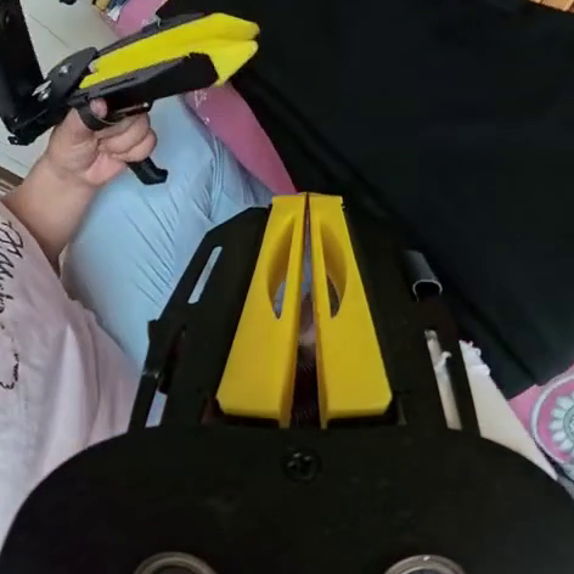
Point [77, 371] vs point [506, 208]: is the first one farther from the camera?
yes

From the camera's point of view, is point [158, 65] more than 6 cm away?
yes

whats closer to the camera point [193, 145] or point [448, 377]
point [448, 377]

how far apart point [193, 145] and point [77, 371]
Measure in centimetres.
29.5 cm

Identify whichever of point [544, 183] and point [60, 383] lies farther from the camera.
point [60, 383]

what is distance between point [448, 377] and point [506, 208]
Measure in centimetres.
13.1 cm

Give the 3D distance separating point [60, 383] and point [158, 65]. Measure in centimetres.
25.6 cm

